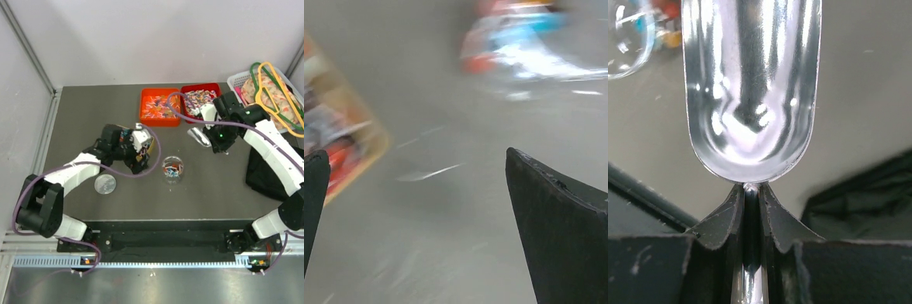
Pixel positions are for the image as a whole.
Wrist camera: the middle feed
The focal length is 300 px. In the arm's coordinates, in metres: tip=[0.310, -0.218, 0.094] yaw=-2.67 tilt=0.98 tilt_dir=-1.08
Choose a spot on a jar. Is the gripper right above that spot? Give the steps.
Jar: pixel (557, 17)
Spot straight below the gripper: (419, 155)
Gap right in the picture ~ 0.108 m
Gap up in the picture ~ 0.106 m
Picture right, in the arm's axes = (cos(yaw), sin(yaw)) = (cos(-2.67), sin(-2.67)) = (-0.891, -0.454)
Picture up, in the arm's axes = (-sin(yaw), cos(yaw)) = (0.454, -0.891)
Move = gap right * picture right + gap up * picture up = 0.108 * (-0.891, -0.454) + 0.106 * (0.454, -0.891) = (-0.048, -0.143) m
Target = tip + move = (0.310, -0.218) + (-0.048, -0.143) = (0.262, -0.361) m
Distance to move = sqrt((-0.048)**2 + (-0.143)**2) = 0.151 m
Lined up (within 0.02 m)? 0.151 >= 0.02, so no
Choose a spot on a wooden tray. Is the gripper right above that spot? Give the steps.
Wooden tray: pixel (365, 120)
Spot straight below the gripper: (419, 155)
Gap right in the picture ~ -0.040 m
Gap up in the picture ~ 0.026 m
Picture right, in the arm's axes = (cos(yaw), sin(yaw)) = (cos(-2.67), sin(-2.67)) = (-0.891, -0.454)
Picture up, in the arm's axes = (-sin(yaw), cos(yaw)) = (0.454, -0.891)
Move = gap right * picture right + gap up * picture up = -0.040 * (-0.891, -0.454) + 0.026 * (0.454, -0.891) = (0.047, -0.005) m
Target = tip + move = (0.310, -0.218) + (0.047, -0.005) = (0.357, -0.223) m
Distance to move = sqrt(0.047**2 + (-0.005)**2) = 0.047 m
Lined up (within 0.02 m)? 0.047 >= 0.02, so no
